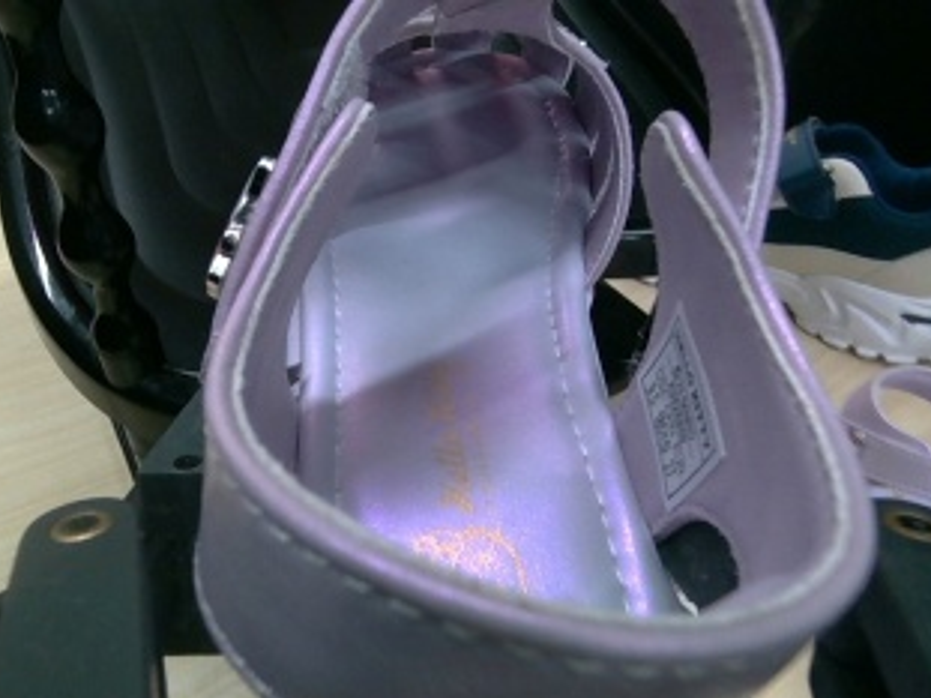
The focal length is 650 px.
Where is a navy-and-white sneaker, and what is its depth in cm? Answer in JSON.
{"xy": [878, 235], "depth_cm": 32.4}
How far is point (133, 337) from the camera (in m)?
0.165
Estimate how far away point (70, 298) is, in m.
0.172
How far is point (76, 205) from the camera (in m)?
0.139
